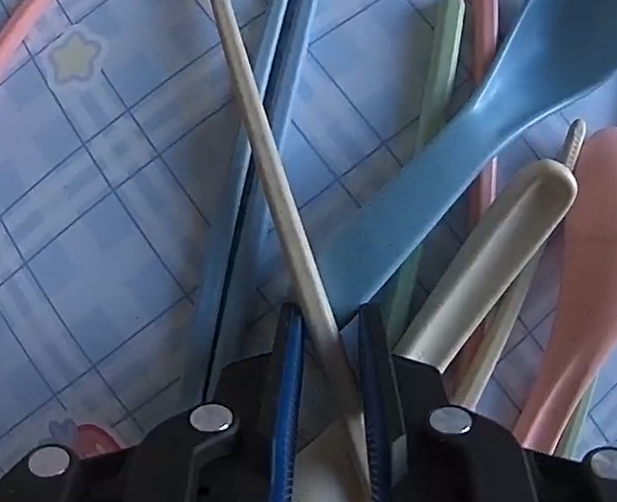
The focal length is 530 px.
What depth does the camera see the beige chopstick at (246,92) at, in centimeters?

Somewhere near 13 centimeters.

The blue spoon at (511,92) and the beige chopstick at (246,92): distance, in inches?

Straight line: 3 inches.

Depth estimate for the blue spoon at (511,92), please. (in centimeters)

It's roughly 13 centimeters from the lens.

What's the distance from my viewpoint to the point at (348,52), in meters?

0.14 meters from the camera.

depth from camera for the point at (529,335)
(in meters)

The point at (529,335) sits about 0.14 meters away.

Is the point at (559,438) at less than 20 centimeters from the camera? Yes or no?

yes

